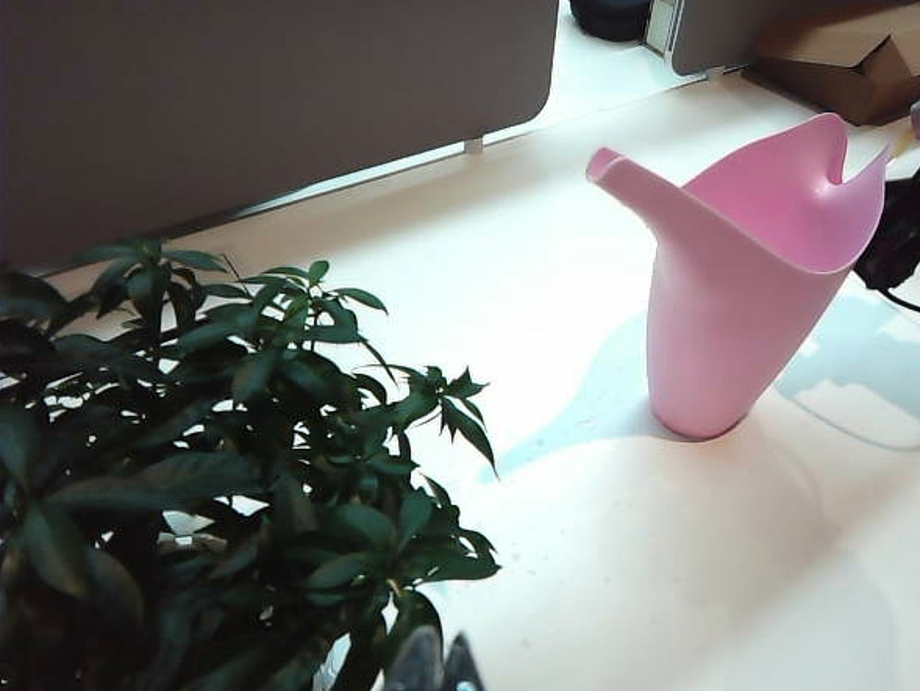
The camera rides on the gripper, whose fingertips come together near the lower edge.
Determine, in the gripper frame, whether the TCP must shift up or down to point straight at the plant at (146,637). down
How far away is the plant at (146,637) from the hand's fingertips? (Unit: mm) 94mm
